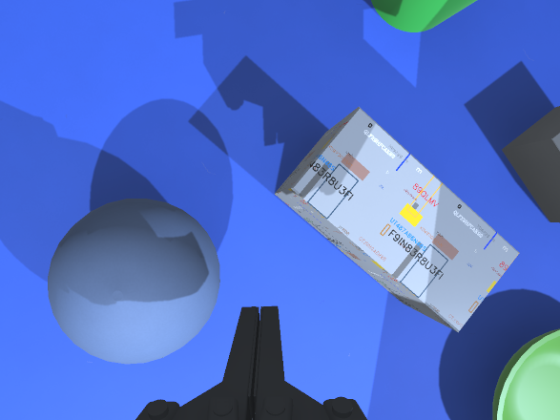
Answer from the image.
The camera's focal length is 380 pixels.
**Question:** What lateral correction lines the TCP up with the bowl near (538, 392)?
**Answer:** To be in line with the bowl near (538, 392), the fingertips should slide 16.1 centimeters to the right.

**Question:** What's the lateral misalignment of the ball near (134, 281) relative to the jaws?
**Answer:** For the fingers to line up with the ball near (134, 281), the hand should shift 4.5 centimeters to the left.

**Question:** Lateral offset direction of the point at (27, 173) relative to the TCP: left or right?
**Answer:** Aligning the TCP with the point at (27, 173) requires a shift to the left.

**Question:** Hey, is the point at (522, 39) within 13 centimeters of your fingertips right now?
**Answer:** no

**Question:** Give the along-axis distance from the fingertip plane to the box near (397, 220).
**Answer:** In the pointing direction, the distance still to close between the jaws and the box near (397, 220) is 4.5 centimeters.

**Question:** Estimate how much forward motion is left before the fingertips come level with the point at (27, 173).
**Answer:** The along-axis distance from the fingertips to the point at (27, 173) works out to 8.0 centimeters.

